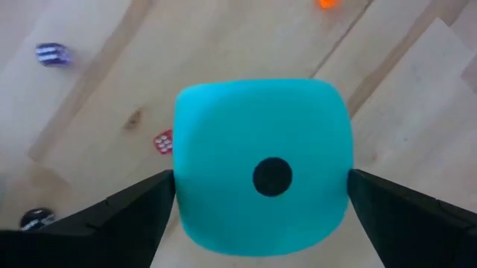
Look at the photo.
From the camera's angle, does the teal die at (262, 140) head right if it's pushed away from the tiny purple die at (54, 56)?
Yes.
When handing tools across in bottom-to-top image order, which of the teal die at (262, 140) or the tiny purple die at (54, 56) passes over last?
The tiny purple die.
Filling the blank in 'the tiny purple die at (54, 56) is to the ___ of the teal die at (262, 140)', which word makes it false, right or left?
Right.
